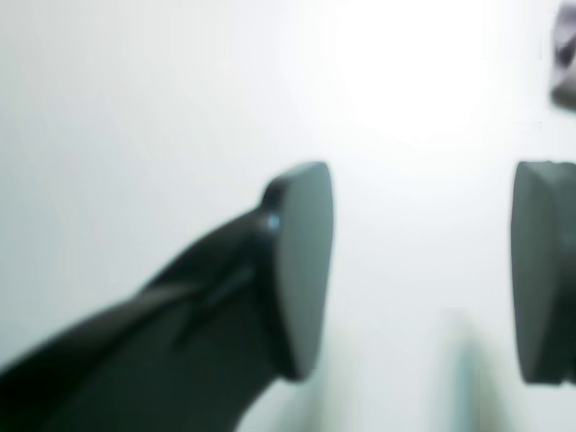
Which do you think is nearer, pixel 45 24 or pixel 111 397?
pixel 111 397

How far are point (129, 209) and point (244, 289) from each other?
0.137 metres

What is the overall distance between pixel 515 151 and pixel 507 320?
0.064m

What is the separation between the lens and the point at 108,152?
21.9 centimetres

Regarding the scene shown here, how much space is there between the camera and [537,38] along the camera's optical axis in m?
0.190

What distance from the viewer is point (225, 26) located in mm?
218

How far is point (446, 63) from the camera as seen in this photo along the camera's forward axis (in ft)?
0.648

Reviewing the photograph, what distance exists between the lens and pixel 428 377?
185mm

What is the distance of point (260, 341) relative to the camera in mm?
94

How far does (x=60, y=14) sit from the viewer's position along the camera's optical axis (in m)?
0.232

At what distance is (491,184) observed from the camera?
0.614ft

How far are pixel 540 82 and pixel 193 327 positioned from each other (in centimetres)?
16.9

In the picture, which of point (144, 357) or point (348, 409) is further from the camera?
point (348, 409)

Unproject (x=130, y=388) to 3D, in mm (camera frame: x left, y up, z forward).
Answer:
(18, -20, 68)

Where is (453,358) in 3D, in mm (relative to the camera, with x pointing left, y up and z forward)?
(-60, -52, 183)

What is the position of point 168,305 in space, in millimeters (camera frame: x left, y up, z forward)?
(15, -12, 76)

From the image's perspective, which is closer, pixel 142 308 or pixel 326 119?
pixel 142 308

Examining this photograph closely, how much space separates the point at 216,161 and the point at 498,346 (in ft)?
0.411

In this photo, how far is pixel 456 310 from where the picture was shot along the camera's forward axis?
0.606 ft

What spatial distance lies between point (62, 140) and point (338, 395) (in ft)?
0.458
